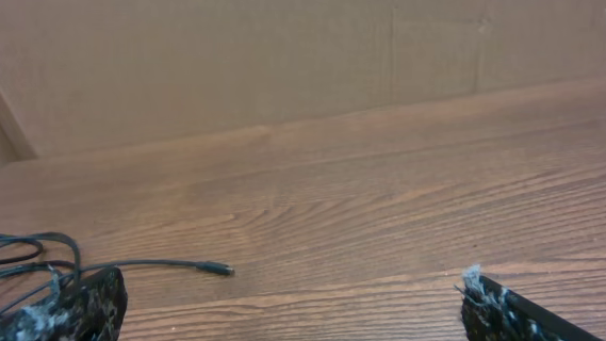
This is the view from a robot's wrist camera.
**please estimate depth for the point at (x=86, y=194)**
~504 mm.

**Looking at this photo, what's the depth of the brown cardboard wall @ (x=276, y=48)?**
~563 mm.

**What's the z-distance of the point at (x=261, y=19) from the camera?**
~540 mm.

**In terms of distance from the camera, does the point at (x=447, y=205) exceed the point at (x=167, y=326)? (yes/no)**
Yes.

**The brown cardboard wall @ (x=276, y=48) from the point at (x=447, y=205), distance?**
~364 mm.

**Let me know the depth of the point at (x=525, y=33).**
~563 mm.

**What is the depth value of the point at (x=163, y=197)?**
~466 mm.

